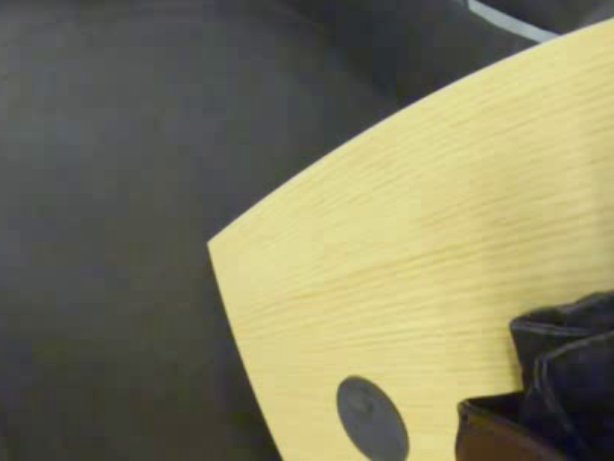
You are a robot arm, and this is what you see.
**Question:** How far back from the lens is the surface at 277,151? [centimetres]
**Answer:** 42.3

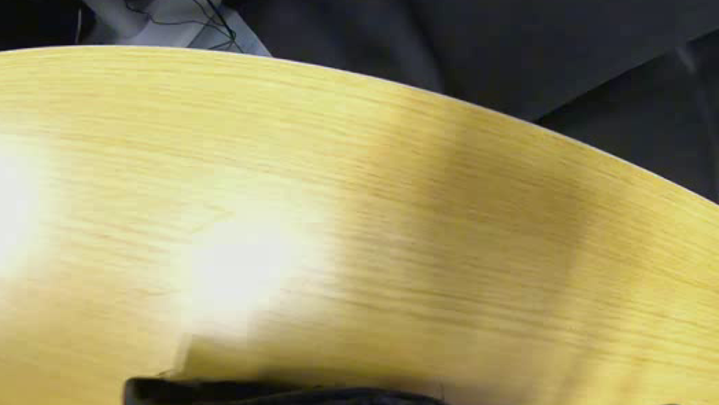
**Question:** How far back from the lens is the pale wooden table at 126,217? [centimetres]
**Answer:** 15.4

